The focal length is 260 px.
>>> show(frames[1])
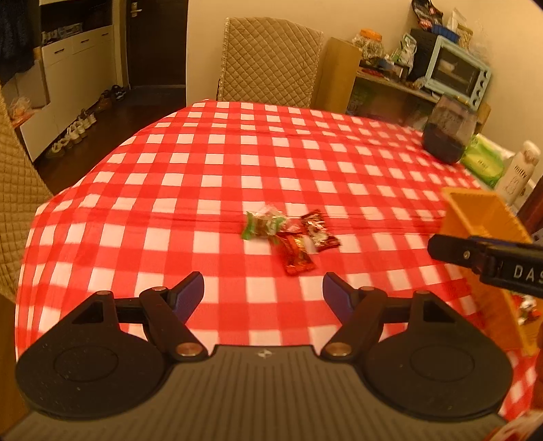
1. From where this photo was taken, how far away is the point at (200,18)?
About 92.5 centimetres
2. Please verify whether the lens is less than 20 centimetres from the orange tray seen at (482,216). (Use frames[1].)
No
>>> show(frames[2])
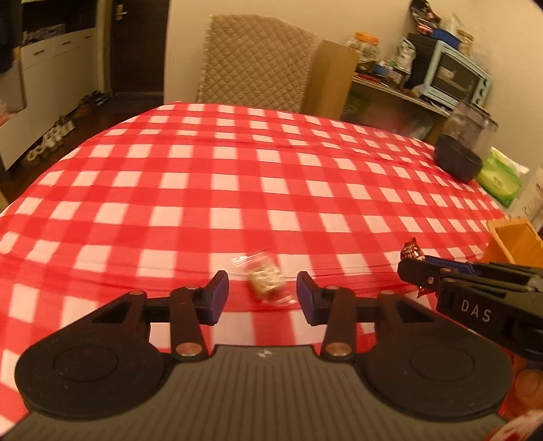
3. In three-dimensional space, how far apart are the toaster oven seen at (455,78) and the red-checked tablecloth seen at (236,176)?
About 128.3 centimetres
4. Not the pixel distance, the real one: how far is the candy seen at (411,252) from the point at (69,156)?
About 39.8 centimetres
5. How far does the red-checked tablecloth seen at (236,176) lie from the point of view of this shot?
About 27.7 centimetres
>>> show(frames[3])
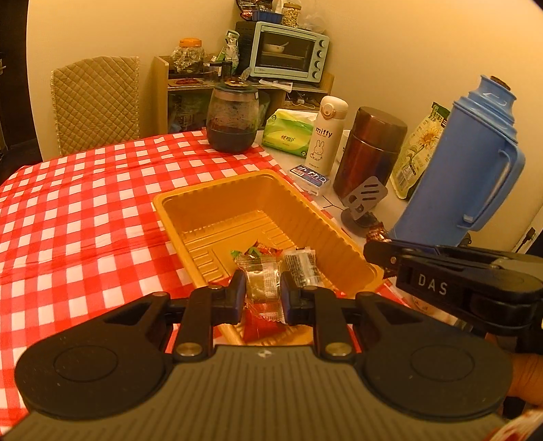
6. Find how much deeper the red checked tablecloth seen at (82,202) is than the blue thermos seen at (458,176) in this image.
About 8.7 centimetres
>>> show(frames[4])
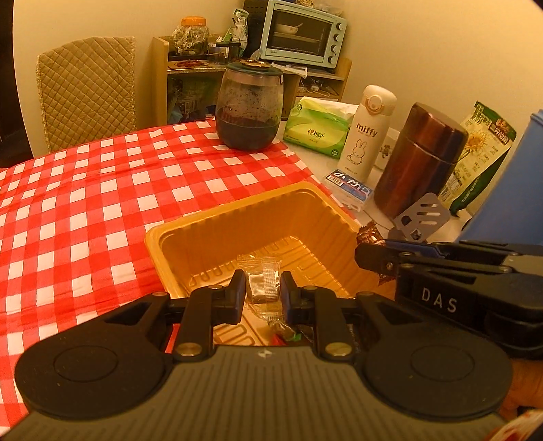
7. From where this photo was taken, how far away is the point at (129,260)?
About 26.2 centimetres
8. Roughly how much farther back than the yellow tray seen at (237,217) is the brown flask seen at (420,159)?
About 6.9 centimetres
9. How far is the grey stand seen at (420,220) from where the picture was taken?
About 32.7 centimetres
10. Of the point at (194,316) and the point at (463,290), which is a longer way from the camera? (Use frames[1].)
The point at (463,290)
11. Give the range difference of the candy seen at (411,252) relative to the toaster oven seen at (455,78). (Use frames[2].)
About -67.5 centimetres
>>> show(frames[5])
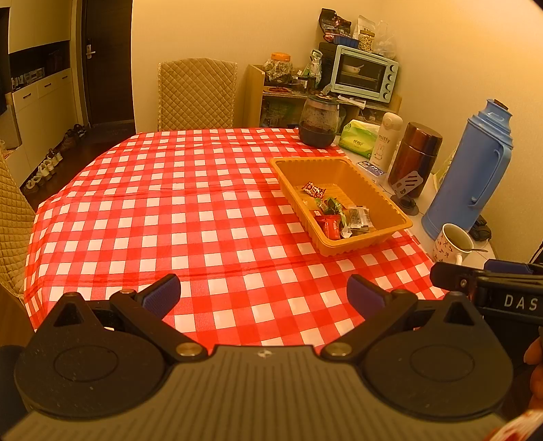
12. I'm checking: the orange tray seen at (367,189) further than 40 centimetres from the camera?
Yes
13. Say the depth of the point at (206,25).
About 113.3 centimetres
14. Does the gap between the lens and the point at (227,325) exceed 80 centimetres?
No
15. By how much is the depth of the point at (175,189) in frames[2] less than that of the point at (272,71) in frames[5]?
101.4 centimetres
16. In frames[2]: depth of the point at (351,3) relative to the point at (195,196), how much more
About 59.5 centimetres
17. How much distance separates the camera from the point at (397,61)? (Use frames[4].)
About 83.9 centimetres
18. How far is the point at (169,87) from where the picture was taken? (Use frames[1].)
About 249.0 centimetres
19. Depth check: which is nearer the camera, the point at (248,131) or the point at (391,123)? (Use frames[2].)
The point at (248,131)
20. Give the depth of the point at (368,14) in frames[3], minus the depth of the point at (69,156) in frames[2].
60.7 centimetres
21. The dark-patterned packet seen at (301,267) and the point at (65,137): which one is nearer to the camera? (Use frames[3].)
The dark-patterned packet seen at (301,267)
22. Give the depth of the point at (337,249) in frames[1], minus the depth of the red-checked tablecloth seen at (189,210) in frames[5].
-20.2 centimetres
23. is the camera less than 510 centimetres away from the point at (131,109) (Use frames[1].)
Yes
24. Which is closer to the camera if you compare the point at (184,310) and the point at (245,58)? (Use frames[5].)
The point at (184,310)
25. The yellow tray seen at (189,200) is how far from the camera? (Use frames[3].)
About 36.2 centimetres
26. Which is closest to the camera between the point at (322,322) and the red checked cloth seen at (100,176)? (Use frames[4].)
The point at (322,322)
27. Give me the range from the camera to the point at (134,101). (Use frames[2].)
About 220.3 centimetres
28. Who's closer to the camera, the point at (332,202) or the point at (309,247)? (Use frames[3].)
The point at (309,247)
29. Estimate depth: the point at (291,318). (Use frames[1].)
About 22.5 centimetres
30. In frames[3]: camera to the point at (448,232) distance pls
About 33.8 centimetres
